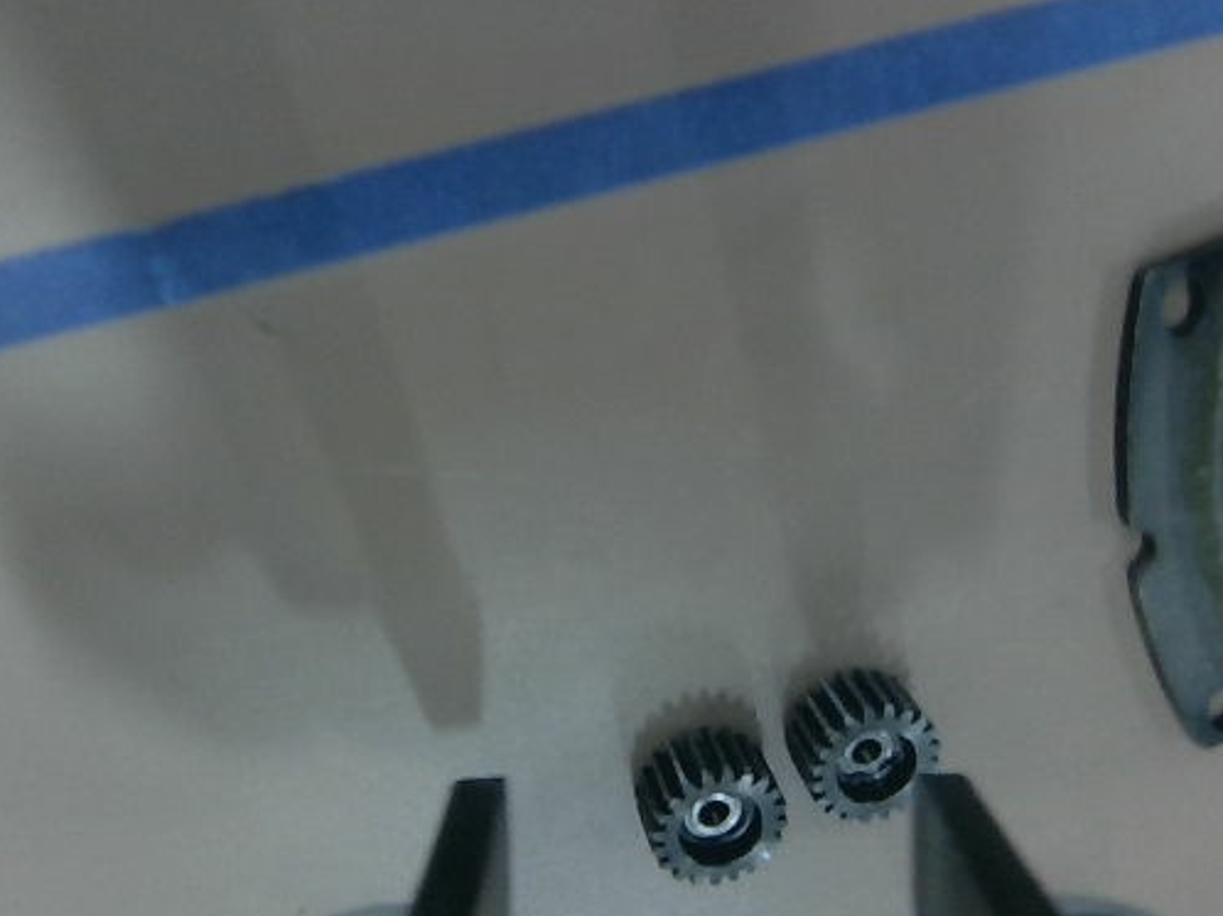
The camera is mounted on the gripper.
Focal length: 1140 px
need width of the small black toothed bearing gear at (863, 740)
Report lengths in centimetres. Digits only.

2.1

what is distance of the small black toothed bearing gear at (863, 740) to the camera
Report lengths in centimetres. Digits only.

17.7

